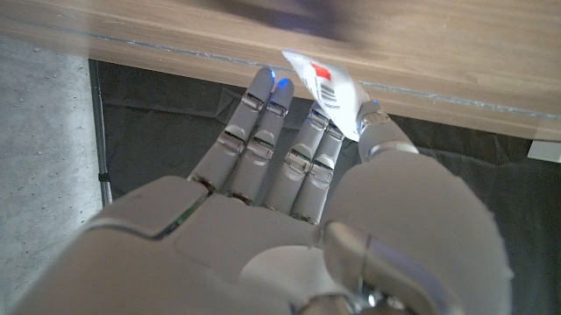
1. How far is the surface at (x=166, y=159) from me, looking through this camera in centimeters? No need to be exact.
61 cm
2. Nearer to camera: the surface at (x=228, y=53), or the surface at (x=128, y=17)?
the surface at (x=128, y=17)
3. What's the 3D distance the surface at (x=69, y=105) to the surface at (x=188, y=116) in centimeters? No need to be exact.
33 cm
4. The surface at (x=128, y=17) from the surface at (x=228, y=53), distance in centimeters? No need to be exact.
10 cm
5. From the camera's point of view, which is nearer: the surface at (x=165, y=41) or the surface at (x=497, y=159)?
the surface at (x=165, y=41)
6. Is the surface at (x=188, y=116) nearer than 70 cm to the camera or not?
yes
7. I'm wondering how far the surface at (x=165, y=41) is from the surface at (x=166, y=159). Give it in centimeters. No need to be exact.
43 cm
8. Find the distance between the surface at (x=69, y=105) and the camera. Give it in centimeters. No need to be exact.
56 cm
